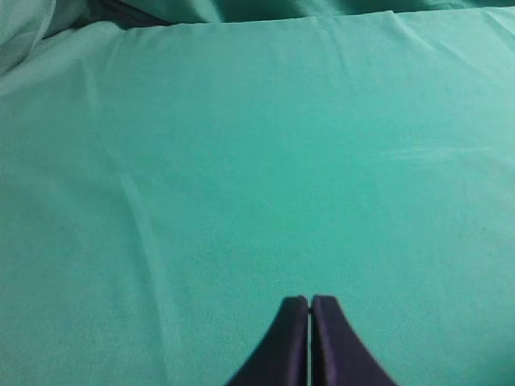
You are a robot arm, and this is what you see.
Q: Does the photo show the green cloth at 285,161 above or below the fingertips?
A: above
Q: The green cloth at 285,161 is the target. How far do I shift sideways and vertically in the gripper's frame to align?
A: left 0.8 in, down 1.0 in
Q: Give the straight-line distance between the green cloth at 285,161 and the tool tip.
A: 10.9 in
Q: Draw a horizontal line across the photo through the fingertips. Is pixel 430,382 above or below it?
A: below
